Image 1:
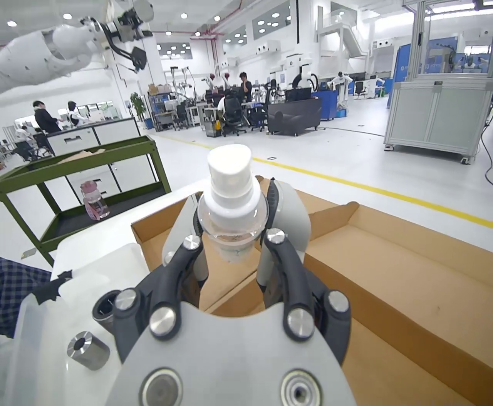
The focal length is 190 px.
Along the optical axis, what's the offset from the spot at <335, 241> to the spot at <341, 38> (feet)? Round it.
13
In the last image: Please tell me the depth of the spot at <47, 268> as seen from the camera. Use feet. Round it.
4
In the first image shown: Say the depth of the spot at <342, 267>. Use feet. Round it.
1
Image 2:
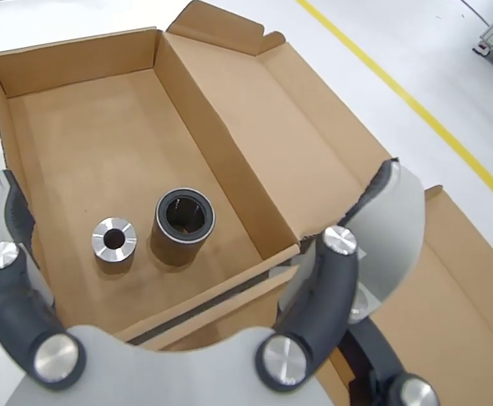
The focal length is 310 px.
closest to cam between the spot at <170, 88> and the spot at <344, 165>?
spot at <170, 88>
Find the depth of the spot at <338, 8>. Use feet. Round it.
6
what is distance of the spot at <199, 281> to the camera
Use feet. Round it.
1
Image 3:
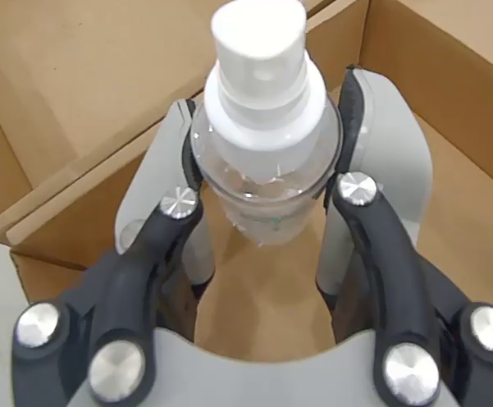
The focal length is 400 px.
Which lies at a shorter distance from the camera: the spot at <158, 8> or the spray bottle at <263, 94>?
spray bottle at <263, 94>
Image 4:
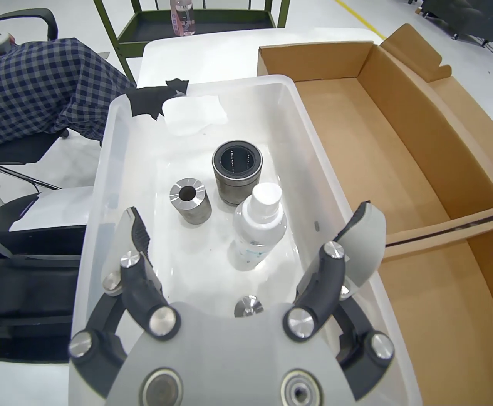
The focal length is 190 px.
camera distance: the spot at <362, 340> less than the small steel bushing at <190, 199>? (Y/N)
Y
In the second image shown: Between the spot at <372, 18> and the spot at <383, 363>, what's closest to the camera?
spot at <383, 363>
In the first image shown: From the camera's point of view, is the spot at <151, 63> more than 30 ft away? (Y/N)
N
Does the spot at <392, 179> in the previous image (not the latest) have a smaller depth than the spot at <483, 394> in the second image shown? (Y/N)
Y
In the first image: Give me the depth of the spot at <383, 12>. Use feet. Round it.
13
